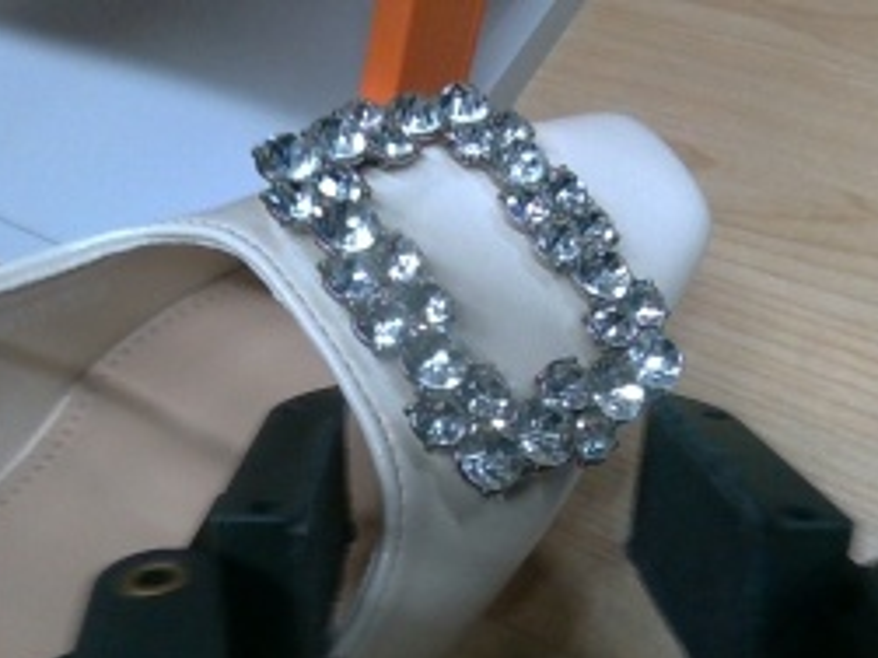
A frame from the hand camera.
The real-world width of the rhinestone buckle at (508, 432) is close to 5.2cm.
